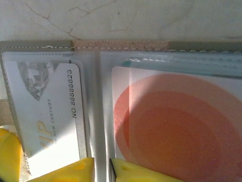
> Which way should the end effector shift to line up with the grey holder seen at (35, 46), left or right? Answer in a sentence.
Relative to the end effector, the grey holder seen at (35, 46) falls on the left.
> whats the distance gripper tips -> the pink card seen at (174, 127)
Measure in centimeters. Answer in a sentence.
Measured from the fingertips, the pink card seen at (174, 127) is 4.5 centimeters away.
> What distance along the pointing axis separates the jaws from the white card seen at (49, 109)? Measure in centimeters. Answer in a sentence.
In the pointing direction, the distance still to close between the jaws and the white card seen at (49, 109) is 1.8 centimeters.
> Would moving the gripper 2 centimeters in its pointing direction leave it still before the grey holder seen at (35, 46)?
Yep.
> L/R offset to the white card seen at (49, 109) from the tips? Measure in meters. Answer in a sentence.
Lining my fingers up with the white card seen at (49, 109) takes a sideways move of 0.030 meters to the left.
